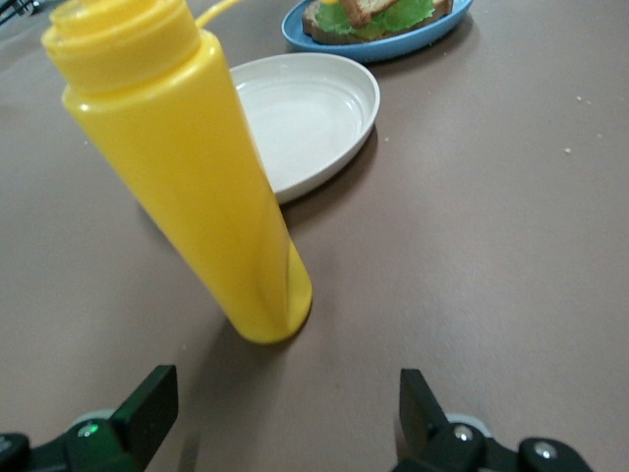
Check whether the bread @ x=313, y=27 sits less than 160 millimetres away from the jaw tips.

nope

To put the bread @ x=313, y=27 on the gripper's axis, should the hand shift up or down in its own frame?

up

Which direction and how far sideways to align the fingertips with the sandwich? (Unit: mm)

right 31 millimetres

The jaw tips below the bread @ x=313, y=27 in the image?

yep

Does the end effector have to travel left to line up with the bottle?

yep

